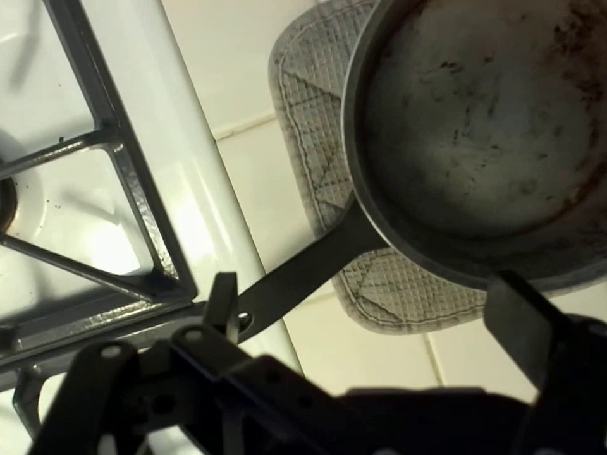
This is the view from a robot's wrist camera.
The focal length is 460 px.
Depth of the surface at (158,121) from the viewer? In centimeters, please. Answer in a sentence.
The camera is separated from the surface at (158,121) by 27.2 cm.
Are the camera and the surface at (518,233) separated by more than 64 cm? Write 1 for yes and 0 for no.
0
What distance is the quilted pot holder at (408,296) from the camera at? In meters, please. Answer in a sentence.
Looking through the camera, the quilted pot holder at (408,296) is about 0.282 m away.
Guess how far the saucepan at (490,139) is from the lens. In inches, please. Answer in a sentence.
Seen from the camera, the saucepan at (490,139) lies at a depth of 10.0 in.
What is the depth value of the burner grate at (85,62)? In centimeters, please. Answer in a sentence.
In this image, the depth of the burner grate at (85,62) is roughly 26.3 cm.
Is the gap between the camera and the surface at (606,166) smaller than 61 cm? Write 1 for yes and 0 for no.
1
